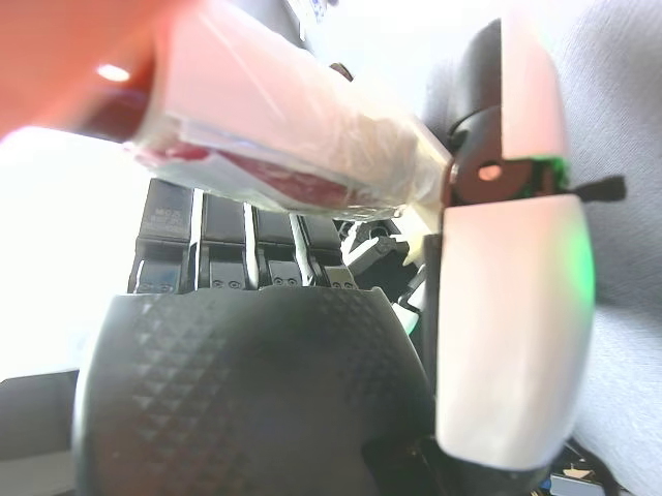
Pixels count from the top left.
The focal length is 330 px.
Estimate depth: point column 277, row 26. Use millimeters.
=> Approx. 395 mm.
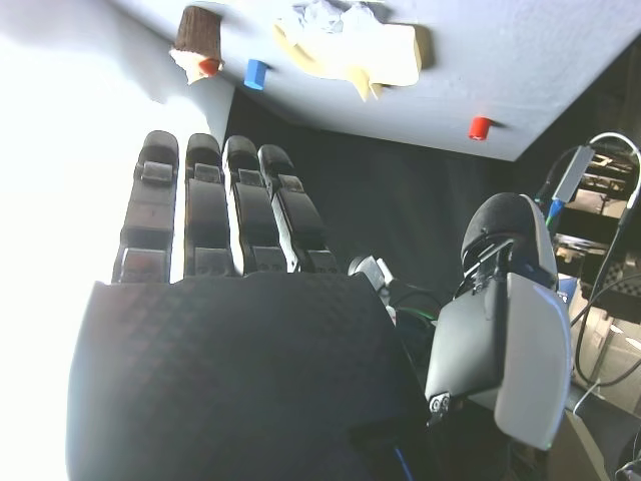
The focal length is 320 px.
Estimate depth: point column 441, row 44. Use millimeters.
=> Approx. 354 mm.
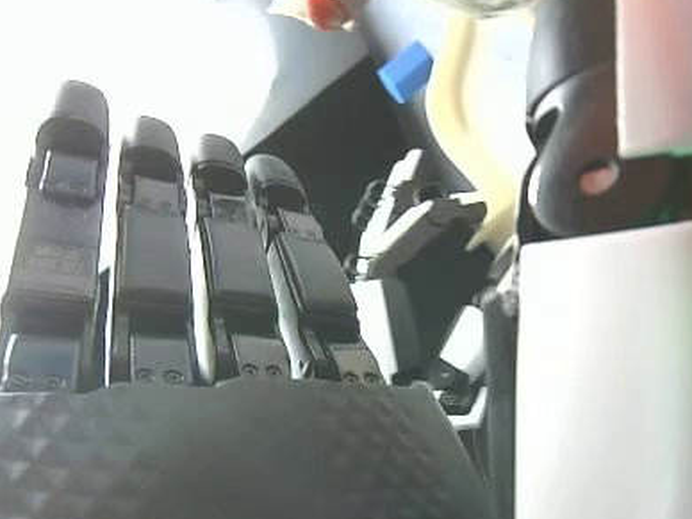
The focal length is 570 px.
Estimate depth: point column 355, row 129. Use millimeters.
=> Approx. 730 mm.
